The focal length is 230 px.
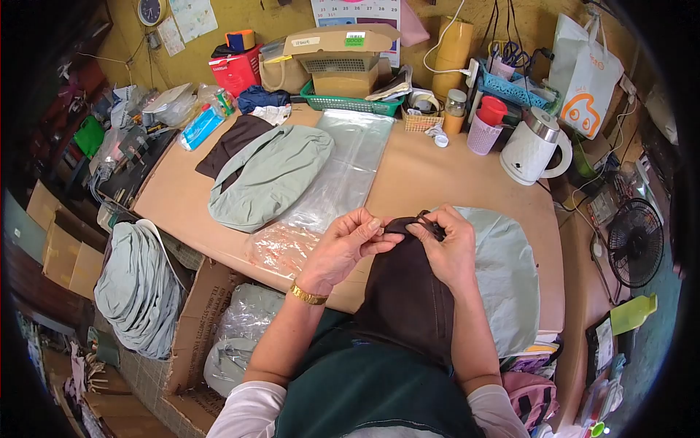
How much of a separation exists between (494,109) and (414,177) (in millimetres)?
319

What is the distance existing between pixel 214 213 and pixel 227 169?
0.160 m

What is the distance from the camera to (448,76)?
544 millimetres

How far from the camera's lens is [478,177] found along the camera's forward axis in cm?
53.7

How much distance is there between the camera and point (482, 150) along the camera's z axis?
56.4 cm

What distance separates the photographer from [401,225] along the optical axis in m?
0.290

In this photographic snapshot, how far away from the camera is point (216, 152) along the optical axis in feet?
2.151

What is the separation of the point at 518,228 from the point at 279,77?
847mm

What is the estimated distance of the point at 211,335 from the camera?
696mm

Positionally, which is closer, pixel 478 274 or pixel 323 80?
pixel 478 274

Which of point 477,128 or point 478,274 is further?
point 477,128

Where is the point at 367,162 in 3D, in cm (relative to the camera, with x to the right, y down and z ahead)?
(5.3, -15.7, 57.6)

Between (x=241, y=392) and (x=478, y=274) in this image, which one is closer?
(x=241, y=392)

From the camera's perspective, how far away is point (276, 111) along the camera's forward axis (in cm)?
73.3

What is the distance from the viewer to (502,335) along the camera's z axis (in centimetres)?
35.5

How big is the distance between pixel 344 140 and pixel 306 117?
7.52 inches

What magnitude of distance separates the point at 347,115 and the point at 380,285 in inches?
21.99

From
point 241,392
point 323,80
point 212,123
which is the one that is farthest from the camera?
point 212,123

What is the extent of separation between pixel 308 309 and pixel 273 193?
33.6cm

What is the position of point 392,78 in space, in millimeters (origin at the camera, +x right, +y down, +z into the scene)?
(167, -521, 681)

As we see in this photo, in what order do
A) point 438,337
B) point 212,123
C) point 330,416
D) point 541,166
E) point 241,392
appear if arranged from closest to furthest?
1. point 330,416
2. point 241,392
3. point 438,337
4. point 541,166
5. point 212,123

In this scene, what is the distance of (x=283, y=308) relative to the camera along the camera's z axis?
28.8cm

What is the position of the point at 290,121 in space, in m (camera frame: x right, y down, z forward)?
(-0.191, -0.345, 0.693)
